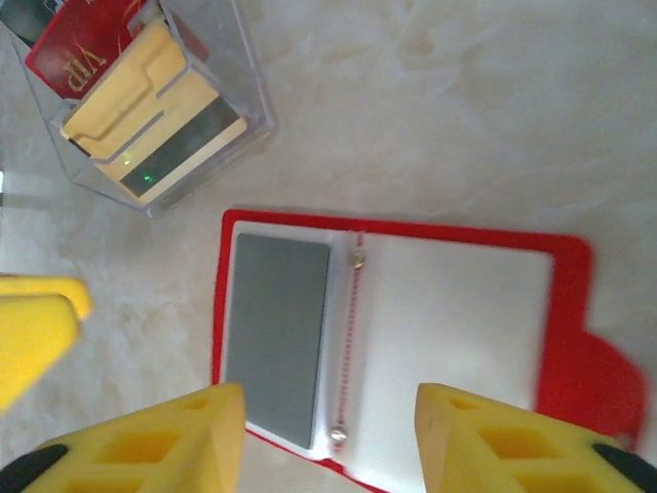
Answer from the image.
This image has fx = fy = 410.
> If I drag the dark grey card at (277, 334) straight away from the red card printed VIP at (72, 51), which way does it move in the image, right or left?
Right.
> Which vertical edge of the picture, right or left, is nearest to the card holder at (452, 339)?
Right.
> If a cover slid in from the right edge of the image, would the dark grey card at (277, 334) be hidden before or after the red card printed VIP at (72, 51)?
Before.
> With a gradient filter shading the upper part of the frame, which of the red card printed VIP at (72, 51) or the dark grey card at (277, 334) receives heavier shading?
The red card printed VIP.
